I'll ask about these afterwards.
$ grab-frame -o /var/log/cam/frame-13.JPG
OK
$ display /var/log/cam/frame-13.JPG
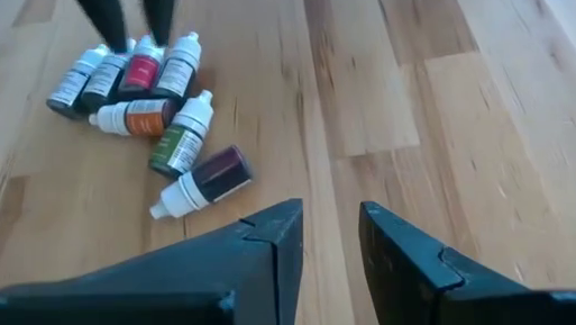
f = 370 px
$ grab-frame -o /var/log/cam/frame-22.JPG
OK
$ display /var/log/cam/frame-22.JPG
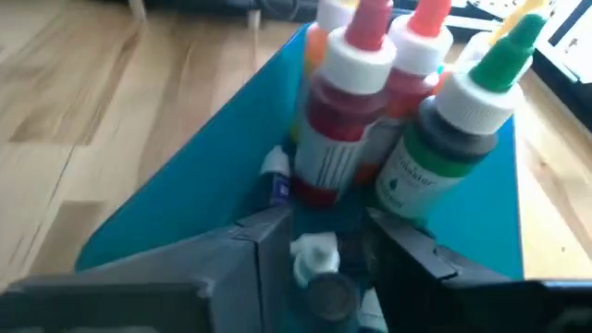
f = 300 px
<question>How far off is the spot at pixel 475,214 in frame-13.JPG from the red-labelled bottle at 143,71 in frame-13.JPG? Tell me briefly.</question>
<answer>Around 7.1in, point to point.</answer>
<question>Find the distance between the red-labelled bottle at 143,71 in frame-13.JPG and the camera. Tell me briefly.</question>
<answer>7.9in, roughly.</answer>
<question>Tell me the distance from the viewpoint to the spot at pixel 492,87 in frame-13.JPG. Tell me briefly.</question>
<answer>Approximately 6.9in.</answer>
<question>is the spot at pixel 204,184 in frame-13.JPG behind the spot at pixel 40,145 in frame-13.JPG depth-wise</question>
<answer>Nope.</answer>
